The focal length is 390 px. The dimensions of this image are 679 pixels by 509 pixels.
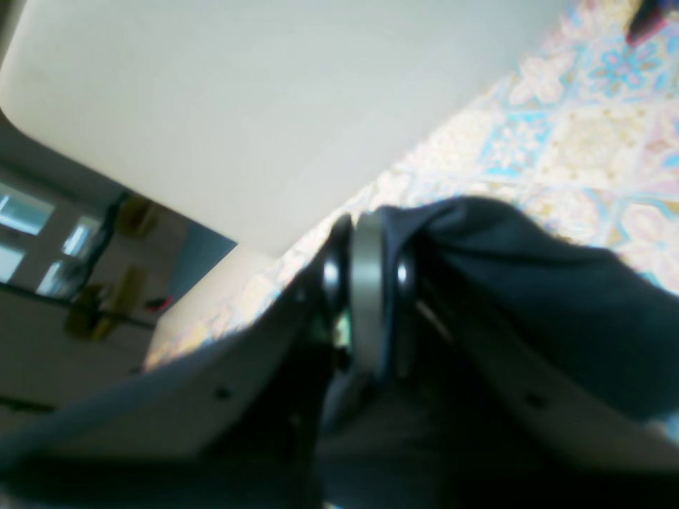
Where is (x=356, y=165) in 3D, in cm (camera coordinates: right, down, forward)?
(2.8, -13.7, 59.8)

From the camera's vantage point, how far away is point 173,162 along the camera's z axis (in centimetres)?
57.5

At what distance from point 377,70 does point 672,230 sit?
0.371 metres

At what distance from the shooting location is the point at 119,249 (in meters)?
2.631

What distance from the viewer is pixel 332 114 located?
1.757 ft

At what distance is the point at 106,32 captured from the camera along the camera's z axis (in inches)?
17.69

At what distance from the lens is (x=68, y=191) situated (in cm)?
271.9

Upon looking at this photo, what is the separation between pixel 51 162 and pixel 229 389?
324.1 centimetres

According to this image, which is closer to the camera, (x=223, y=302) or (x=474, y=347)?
(x=474, y=347)

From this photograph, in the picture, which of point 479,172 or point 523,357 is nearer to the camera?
point 523,357

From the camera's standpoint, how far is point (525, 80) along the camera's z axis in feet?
1.501

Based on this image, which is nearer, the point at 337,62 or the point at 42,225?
the point at 337,62

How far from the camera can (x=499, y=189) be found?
1.364ft

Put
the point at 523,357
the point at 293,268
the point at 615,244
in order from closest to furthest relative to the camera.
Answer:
the point at 523,357 < the point at 615,244 < the point at 293,268

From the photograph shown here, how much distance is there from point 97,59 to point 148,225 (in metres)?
2.479

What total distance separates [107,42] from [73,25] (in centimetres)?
3.2

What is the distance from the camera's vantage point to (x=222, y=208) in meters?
0.649

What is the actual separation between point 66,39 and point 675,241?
62.3cm

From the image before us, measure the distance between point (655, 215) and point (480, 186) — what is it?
18.4 cm

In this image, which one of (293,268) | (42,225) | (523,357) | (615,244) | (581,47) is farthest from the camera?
(42,225)

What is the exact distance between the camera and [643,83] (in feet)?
1.097

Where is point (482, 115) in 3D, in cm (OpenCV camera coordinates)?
(18.8, -18.2, 49.0)

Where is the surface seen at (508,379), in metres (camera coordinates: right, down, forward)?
(0.027, 0.020, 0.060)
